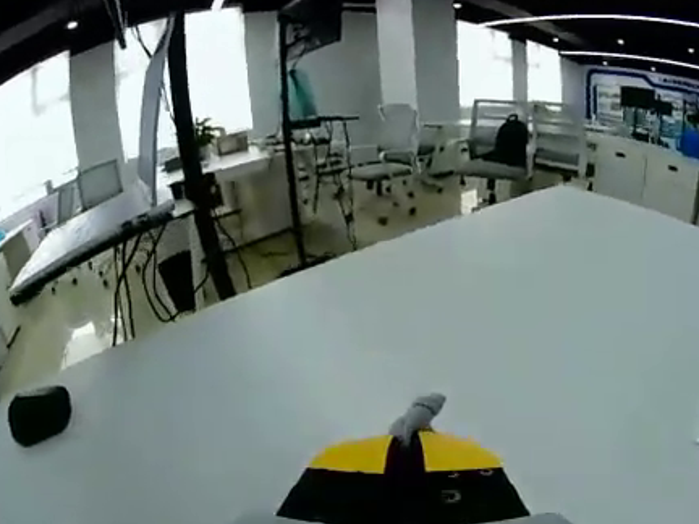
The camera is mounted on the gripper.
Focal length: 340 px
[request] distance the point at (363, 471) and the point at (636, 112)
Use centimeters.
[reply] Around 615 centimeters, point to point.
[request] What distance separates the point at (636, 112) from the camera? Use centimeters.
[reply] It's about 357 centimeters away.
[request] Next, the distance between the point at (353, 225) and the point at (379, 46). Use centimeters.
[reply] 280 centimeters or so.
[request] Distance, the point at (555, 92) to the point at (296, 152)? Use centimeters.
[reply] Just about 604 centimeters.
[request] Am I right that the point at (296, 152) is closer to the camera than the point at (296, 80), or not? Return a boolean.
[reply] False
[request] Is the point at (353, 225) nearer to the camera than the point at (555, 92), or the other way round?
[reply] The point at (353, 225).
